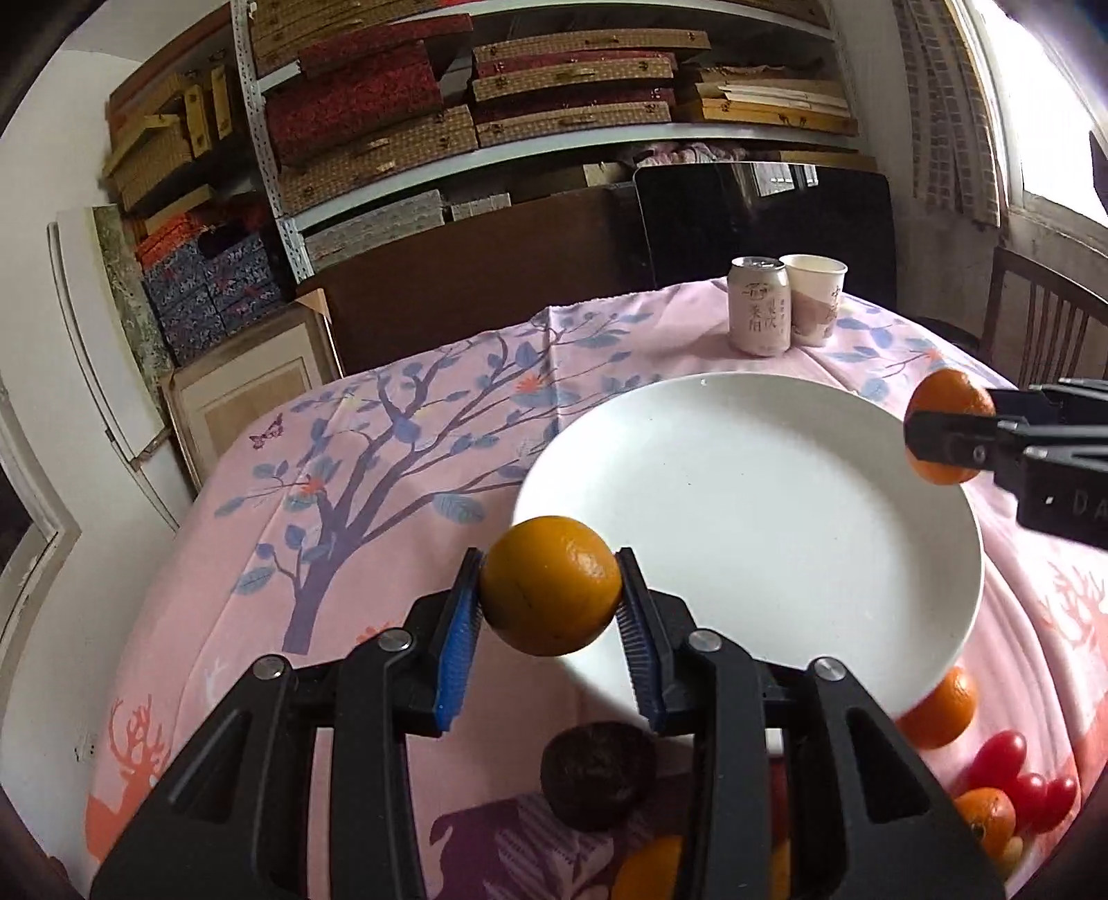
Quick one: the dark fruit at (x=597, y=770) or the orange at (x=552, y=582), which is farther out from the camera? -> the dark fruit
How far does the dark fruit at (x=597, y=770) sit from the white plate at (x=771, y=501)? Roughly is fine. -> 17 centimeters
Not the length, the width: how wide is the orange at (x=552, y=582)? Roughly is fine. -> 3 centimeters
